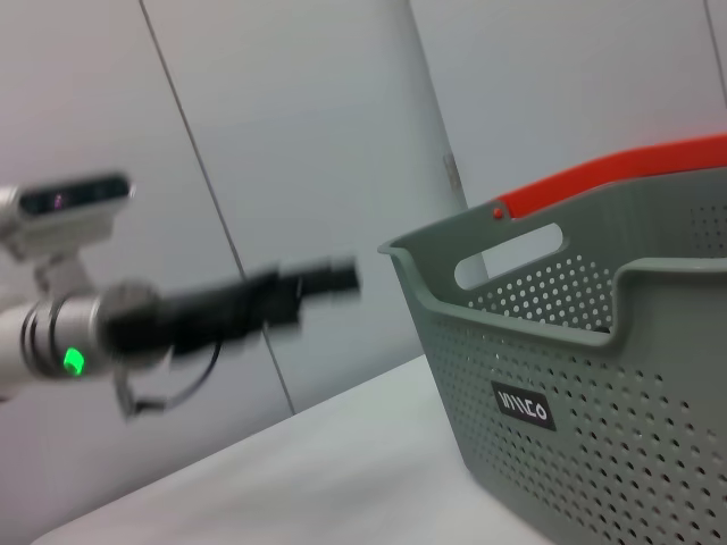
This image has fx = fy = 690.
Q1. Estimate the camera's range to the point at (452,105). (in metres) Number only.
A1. 0.853

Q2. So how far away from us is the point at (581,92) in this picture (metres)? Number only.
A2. 0.657

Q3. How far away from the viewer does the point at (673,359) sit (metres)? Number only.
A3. 0.274

